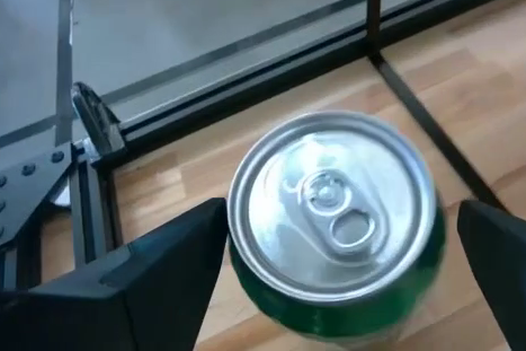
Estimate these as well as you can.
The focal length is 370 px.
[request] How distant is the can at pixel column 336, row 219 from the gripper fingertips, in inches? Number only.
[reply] 0.8
